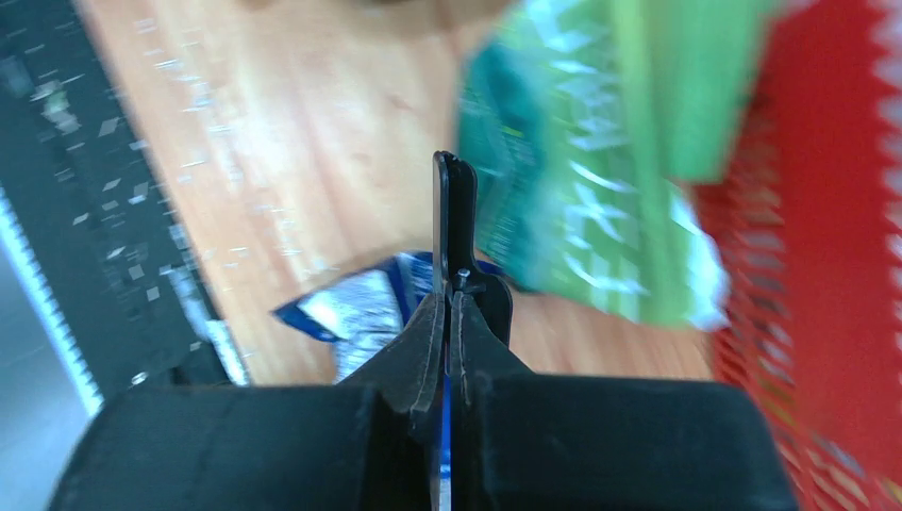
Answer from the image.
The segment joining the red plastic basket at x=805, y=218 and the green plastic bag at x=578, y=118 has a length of 6.1 inches.
